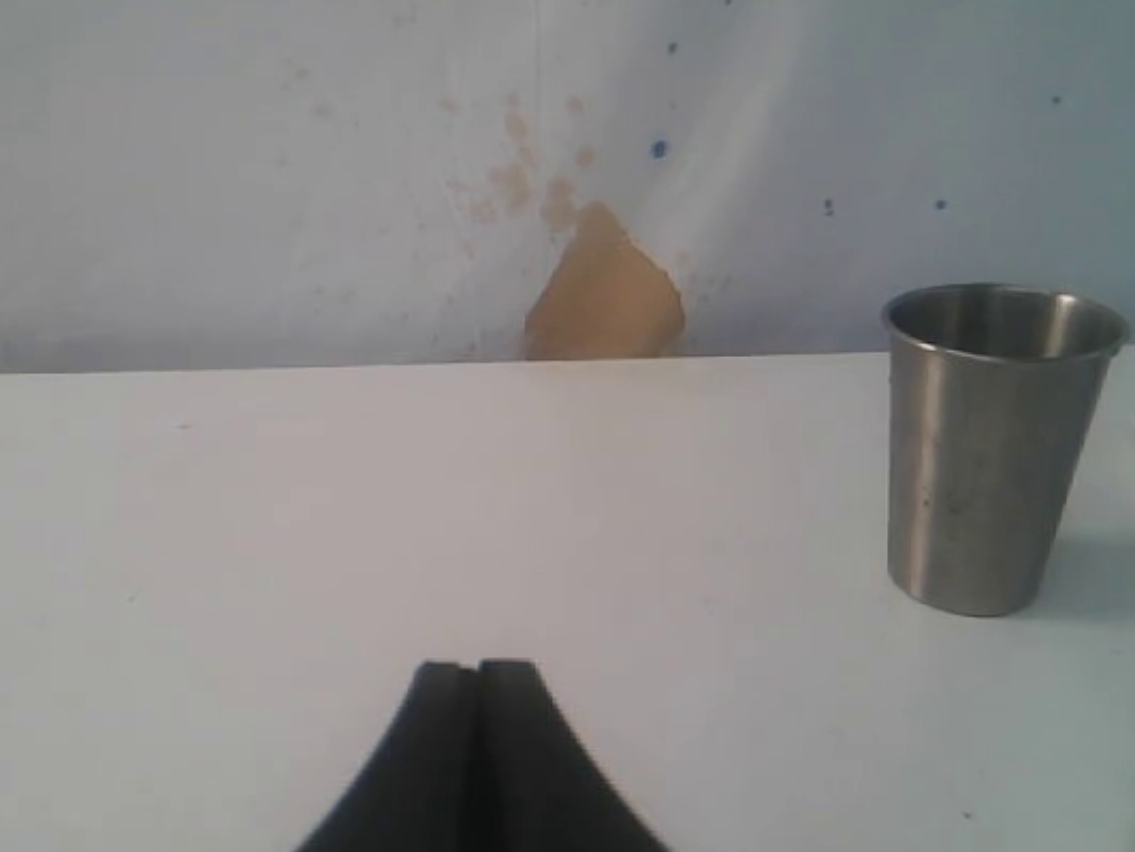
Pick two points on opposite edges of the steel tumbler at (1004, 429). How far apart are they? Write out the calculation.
Actual size ≈ 13.9 cm
Edges: (1004, 285), (1004, 616)
Apparent size = 616 − 285 = 331 px
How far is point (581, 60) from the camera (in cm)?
71.8
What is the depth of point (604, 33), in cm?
70.9
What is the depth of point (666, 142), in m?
0.733
